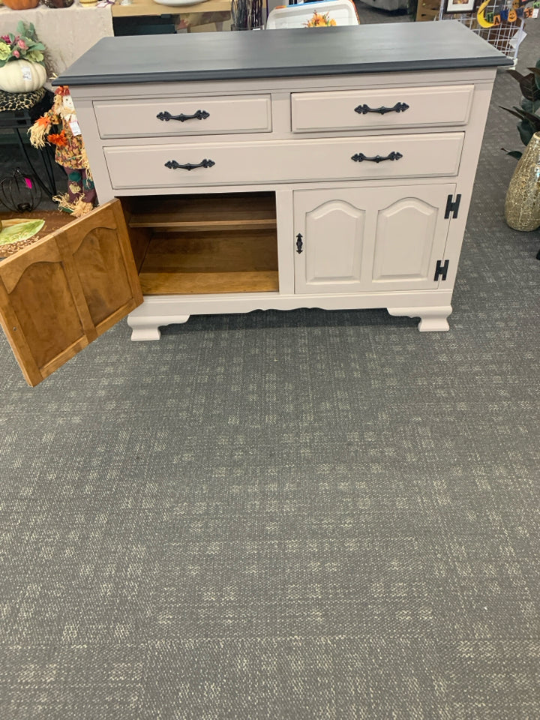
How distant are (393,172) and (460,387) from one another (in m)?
0.72

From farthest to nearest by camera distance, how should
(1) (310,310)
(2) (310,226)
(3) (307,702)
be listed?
1. (1) (310,310)
2. (2) (310,226)
3. (3) (307,702)

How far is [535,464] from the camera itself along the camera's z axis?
1.53 metres

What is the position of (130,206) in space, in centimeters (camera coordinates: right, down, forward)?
(-50, -55, 196)

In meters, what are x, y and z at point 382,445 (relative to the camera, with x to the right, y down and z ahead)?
(0.34, 0.26, 1.61)

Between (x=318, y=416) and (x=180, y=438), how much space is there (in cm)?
43

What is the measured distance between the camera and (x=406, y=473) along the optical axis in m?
1.53

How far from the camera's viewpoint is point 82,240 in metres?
1.57

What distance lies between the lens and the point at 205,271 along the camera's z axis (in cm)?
203

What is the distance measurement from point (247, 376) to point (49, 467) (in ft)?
2.25

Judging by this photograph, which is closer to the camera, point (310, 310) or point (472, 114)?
point (472, 114)

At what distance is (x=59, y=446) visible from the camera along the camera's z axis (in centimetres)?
166

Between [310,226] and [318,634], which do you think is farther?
[310,226]

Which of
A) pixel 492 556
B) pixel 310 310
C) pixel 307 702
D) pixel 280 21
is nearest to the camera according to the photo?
pixel 307 702

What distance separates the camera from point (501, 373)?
5.97ft

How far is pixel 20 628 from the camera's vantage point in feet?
4.08

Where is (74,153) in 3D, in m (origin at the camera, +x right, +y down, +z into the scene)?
(-0.93, -0.98, 2.58)

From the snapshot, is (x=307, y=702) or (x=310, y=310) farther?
(x=310, y=310)

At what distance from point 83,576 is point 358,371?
1049 millimetres

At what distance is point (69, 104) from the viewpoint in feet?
8.31

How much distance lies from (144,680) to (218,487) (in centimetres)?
51

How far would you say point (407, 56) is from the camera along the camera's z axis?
1.49m

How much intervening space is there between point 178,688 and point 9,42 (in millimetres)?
3062
